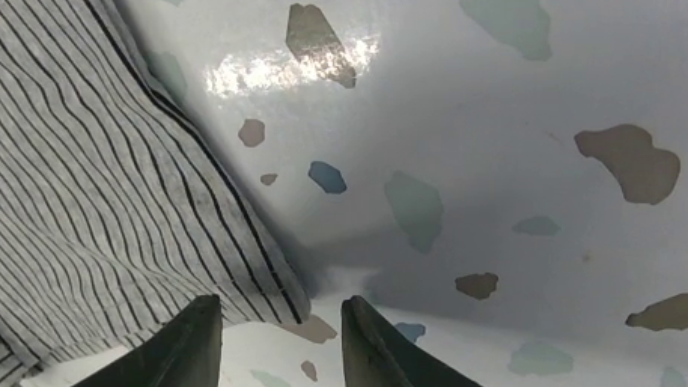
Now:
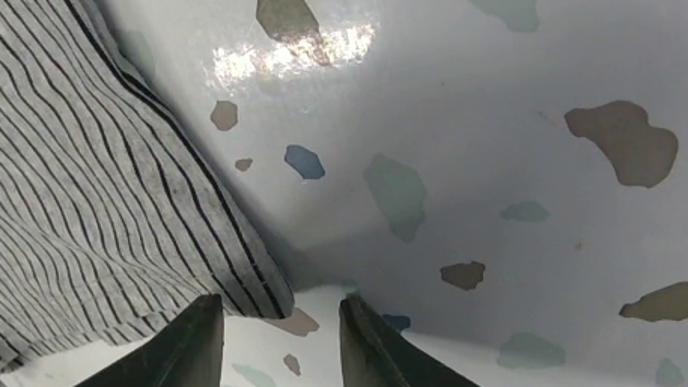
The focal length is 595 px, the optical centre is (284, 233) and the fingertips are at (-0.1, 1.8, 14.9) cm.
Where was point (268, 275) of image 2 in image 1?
[286, 282]
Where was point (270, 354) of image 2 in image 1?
[287, 360]
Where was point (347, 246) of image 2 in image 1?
[364, 256]
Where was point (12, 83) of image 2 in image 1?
[44, 100]
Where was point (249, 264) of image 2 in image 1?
[268, 272]
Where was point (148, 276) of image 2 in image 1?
[169, 283]
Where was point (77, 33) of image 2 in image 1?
[110, 54]
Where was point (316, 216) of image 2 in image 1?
[336, 227]
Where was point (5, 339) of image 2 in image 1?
[26, 345]
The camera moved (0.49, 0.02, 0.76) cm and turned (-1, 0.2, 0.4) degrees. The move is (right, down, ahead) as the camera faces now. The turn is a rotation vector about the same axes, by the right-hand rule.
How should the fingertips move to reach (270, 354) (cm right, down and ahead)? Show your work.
Match in image 1: (287, 360)
Lens distortion: small
With the camera's turn undone = (287, 360) rotated by (1, -0.2, -0.4) degrees = (286, 349)
Disparity in x = 286 - 270 = 16 px
Pixels from centre = 286 - 284 = 2 px
Depth = (focal length * move right - pixels from centre * move ahead) / disparity = (595 * 0.49 - 2 * 0.76) / 16 = (291.55 - 1.52) / 16 = 290.03 / 16 = 18.1 cm
Right of the camera = (x - centre x) * depth / focal length = (270 - 284) * 18.1 / 595 = -0.4 cm
Down from the camera = (y - centre y) * depth / focal length = (354 - 233) * 18.1 / 595 = 3.7 cm
From the fingertips = (right, down, depth) - fingertips = (-0.4, 3.7, 18.1) - (-0.1, 1.8, 14.9) = (-0.3, 1.9, 3.2) cm
Between the fingers? no
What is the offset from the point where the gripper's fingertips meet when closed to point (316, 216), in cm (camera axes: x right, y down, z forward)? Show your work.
Match in image 1: (336, 227)
Lens distortion: small
With the camera's turn undone = (336, 227) rotated by (1, -0.2, -0.4) degrees = (334, 216)
Disparity in x = 334 - 316 = 18 px
Pixels from centre = 334 - 284 = 50 px
Depth = (focal length * move right - pixels from centre * move ahead) / disparity = (595 * 0.49 - 50 * 0.76) / 18 = (291.55 - 38) / 18 = 253.55 / 18 = 14.1 cm
Right of the camera = (x - centre x) * depth / focal length = (316 - 284) * 14.1 / 595 = 0.8 cm
Down from the camera = (y - centre y) * depth / focal length = (216 - 233) * 14.1 / 595 = -0.4 cm
From the fingertips = (right, down, depth) - fingertips = (0.8, -0.4, 14.1) - (-0.1, 1.8, 14.9) = (0.9, -2.2, -0.8) cm
Between the fingers? no
